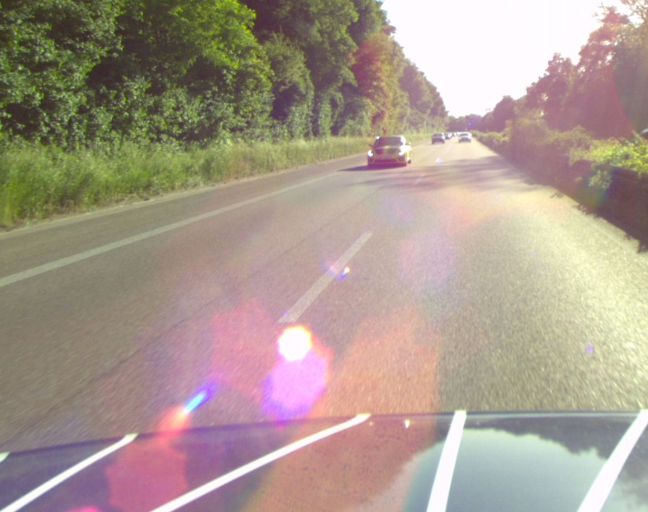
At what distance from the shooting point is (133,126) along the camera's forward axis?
20.6 m

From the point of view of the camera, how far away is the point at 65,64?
17527 millimetres

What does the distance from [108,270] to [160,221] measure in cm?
421

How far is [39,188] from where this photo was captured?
12622mm

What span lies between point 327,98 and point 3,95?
29.8 metres

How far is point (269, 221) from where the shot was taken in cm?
1151

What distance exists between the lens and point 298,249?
8550mm

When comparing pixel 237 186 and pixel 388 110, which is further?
pixel 388 110

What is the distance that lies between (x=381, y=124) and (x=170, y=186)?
201ft

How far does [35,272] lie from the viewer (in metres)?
8.57

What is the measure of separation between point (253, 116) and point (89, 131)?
12.4m

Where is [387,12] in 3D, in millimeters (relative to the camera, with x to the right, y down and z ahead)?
(6688, -26327, 56840)

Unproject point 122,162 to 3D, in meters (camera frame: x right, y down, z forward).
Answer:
(-5.71, -2.90, 18.07)

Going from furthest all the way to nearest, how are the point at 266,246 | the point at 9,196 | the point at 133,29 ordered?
1. the point at 133,29
2. the point at 9,196
3. the point at 266,246

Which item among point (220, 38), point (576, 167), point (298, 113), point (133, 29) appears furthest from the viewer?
point (298, 113)

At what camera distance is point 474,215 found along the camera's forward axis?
10.6 m

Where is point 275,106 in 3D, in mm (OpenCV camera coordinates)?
(-2884, -9395, 35271)

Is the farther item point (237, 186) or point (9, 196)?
point (237, 186)

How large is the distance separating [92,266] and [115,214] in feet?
18.9

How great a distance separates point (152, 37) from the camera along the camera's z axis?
23937 millimetres

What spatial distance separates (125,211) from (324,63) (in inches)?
1376

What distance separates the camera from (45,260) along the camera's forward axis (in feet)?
30.5

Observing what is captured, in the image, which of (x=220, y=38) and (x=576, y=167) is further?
(x=220, y=38)
